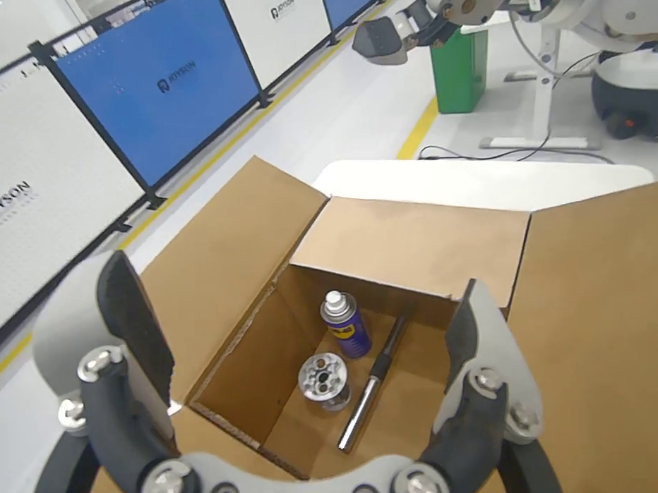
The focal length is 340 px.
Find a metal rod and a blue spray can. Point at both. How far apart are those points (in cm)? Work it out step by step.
Metal rod: pixel (373, 376), depth ≈ 40.9 cm
Blue spray can: pixel (347, 331), depth ≈ 39.9 cm
Offset across the image ≈ 6.6 cm
Depth offset = 40.9 - 39.9 = 1.0 cm
Distance = sqrt(offset across the image^2 + depth offset^2) = sqrt(6.6^2 + 1.0^2) = 6.7 cm
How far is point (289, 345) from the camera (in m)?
0.427
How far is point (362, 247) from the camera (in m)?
0.369
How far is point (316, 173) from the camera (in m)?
2.012
